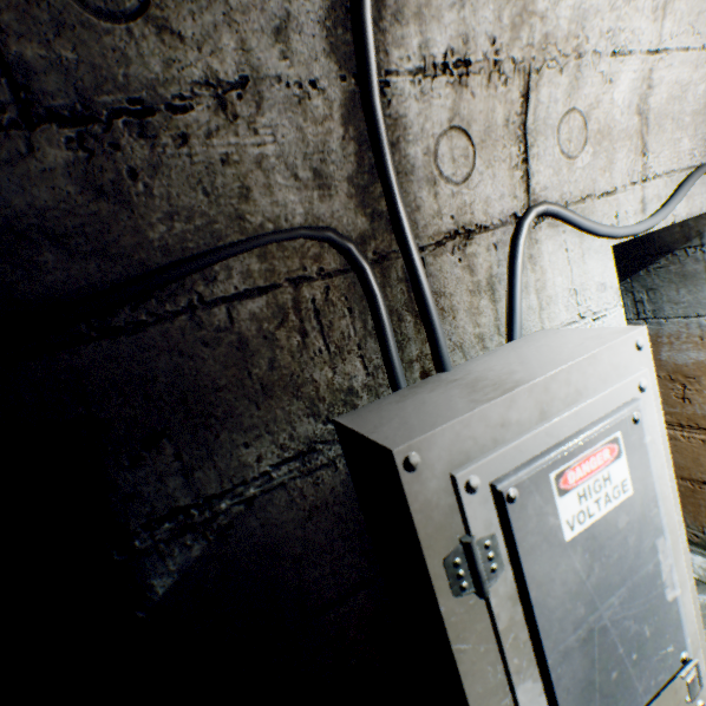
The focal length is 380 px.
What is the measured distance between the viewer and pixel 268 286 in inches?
28.2

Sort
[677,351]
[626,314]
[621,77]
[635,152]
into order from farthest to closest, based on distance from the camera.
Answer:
[626,314] → [677,351] → [635,152] → [621,77]

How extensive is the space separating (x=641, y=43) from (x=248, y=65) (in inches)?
41.0

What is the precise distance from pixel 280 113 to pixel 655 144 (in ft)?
3.77

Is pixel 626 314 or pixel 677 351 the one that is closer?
pixel 677 351

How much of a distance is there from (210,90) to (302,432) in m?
0.62

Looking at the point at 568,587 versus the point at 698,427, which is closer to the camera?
the point at 568,587

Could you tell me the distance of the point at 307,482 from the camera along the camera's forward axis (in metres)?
0.78

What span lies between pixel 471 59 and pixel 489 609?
3.35 ft

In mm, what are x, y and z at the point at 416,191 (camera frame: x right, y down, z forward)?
(135, -347, 816)

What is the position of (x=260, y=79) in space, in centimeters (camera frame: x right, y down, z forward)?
(-15, -45, 62)

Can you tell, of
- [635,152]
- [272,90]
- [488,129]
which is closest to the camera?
[272,90]

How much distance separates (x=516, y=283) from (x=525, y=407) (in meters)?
0.42

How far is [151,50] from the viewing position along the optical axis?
54cm

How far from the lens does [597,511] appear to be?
2.16 feet

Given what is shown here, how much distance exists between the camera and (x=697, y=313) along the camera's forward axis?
6.31ft

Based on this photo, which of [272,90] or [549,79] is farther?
[549,79]

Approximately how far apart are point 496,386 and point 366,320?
11.8 inches

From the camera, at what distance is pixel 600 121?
102cm

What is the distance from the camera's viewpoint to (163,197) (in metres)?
0.61

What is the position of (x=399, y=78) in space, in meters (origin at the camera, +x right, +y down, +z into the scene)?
(0.09, -0.53, 0.73)

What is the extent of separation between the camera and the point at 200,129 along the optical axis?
603 mm

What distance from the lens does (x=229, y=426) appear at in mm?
712
